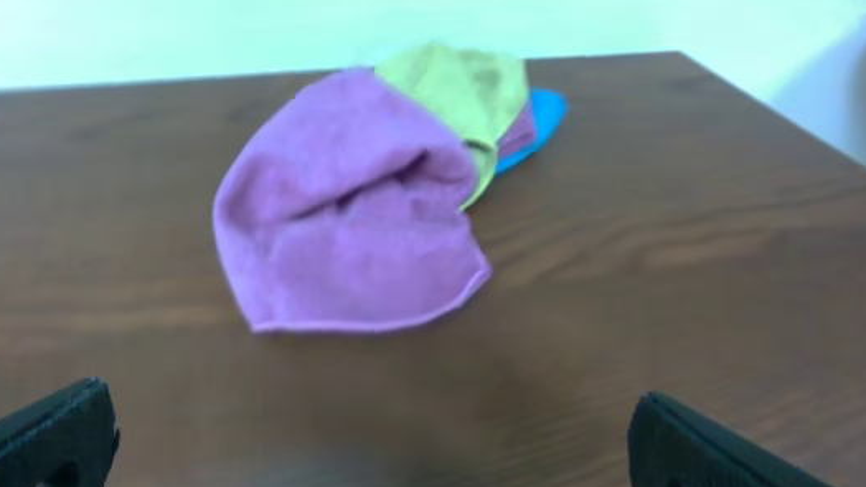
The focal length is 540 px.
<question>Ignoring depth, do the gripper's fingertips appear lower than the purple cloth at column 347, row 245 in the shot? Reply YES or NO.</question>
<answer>YES.</answer>
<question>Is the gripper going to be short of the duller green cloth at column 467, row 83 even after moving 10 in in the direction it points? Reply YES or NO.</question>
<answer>YES</answer>
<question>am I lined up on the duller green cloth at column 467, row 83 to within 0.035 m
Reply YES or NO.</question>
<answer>NO</answer>
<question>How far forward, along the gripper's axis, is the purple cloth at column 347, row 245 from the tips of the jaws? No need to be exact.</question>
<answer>About 0.22 m, forward only.</answer>
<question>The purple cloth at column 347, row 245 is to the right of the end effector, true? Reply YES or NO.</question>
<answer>NO</answer>
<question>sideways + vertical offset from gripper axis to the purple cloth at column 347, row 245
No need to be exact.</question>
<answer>Move the gripper 0.02 m to the left and 0.07 m down.</answer>
